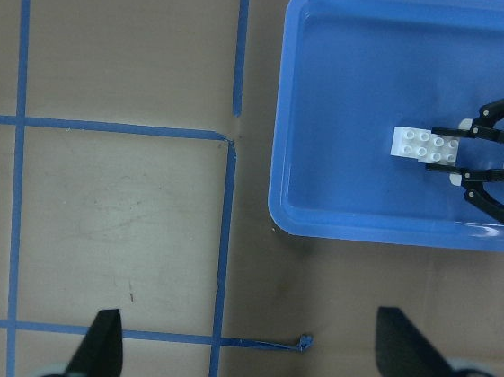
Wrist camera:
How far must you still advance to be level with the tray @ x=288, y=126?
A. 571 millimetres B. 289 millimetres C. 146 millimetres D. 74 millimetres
B
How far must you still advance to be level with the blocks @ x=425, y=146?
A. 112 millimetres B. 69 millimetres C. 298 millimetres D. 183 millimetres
C
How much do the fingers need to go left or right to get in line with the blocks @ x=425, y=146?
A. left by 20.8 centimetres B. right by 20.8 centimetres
B
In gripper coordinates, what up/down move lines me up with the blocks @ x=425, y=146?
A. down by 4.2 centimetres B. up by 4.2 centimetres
B
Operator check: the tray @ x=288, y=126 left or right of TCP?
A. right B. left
A
